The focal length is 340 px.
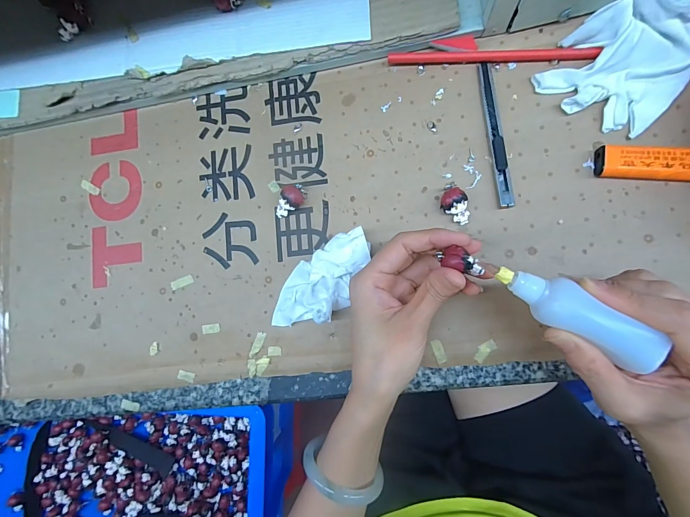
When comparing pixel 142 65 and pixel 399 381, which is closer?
pixel 399 381

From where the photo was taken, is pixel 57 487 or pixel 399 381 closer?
pixel 399 381

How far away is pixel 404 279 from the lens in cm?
25.2

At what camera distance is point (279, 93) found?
0.311m

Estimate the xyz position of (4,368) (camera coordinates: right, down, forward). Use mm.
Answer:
(-326, 106, 323)

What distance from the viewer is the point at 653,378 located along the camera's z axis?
188 millimetres

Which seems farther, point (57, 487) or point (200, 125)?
point (57, 487)

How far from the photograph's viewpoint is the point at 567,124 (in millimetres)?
273

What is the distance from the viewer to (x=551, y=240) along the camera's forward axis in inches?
10.43

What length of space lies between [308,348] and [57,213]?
277 mm

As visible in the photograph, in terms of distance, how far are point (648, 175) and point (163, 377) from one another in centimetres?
42.4

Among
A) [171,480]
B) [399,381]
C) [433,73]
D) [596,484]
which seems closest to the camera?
[399,381]

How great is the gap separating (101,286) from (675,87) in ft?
1.673

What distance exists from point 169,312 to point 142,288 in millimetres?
36

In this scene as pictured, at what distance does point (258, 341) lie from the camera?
289 mm

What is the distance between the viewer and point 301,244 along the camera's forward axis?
0.293 metres

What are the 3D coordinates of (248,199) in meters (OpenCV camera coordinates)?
(-0.087, -0.053, 0.304)

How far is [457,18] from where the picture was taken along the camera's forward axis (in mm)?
277

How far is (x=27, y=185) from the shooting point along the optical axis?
0.335 metres

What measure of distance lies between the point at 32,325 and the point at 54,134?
18.6cm

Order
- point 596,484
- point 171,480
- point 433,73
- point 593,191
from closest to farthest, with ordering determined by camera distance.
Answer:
1. point 593,191
2. point 433,73
3. point 596,484
4. point 171,480

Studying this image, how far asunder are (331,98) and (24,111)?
30.1cm

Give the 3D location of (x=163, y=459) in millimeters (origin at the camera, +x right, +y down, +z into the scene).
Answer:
(-292, 323, 542)
